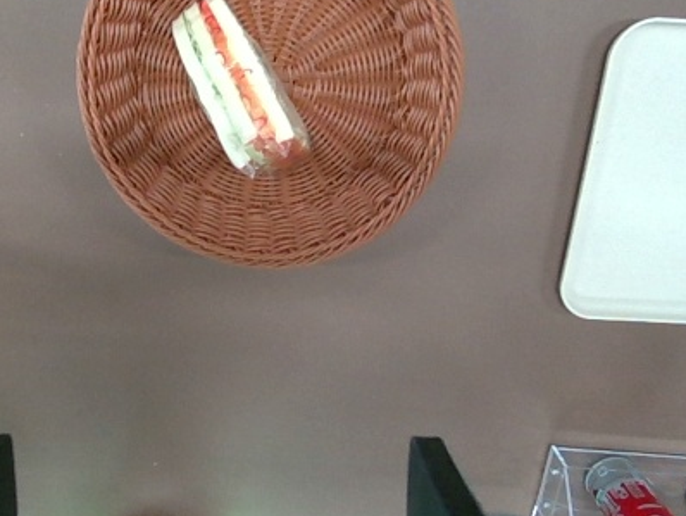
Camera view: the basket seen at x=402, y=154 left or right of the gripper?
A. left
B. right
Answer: B.
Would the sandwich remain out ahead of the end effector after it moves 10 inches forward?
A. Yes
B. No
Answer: A.
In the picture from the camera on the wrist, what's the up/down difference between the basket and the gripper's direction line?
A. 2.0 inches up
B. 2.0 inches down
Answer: A.
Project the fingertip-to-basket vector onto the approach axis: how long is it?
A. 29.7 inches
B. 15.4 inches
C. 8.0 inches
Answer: B.
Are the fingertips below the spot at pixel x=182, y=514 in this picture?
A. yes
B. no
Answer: B.
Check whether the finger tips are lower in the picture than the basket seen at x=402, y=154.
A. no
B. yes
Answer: B.
